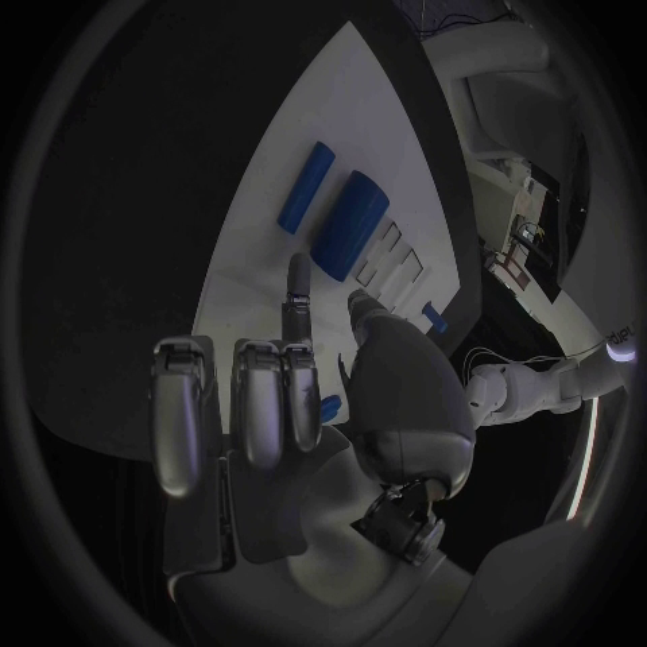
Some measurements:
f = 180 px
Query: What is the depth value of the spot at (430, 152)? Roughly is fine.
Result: Roughly 0.13 m.
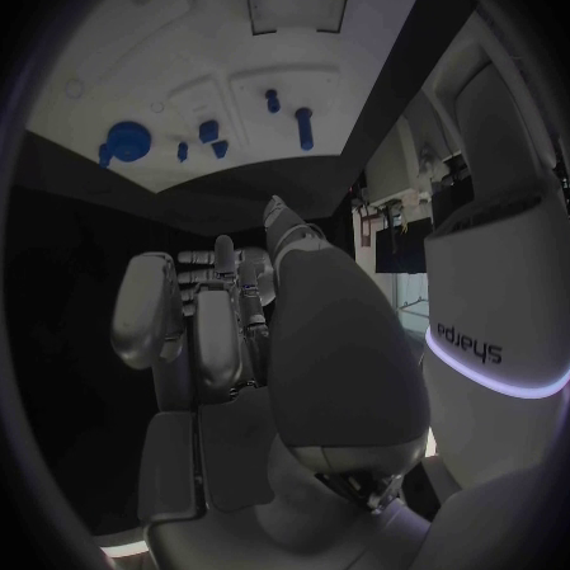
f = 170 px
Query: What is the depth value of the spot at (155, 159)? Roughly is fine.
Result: Roughly 0.19 m.
